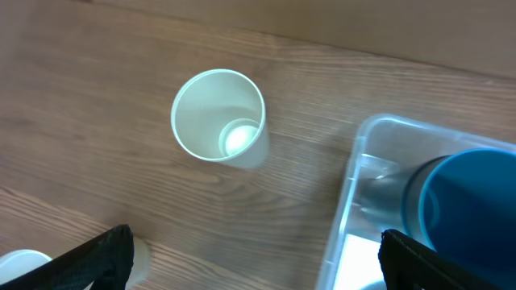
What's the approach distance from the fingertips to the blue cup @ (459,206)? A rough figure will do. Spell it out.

Twelve centimetres

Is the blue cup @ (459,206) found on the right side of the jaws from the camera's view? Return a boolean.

True

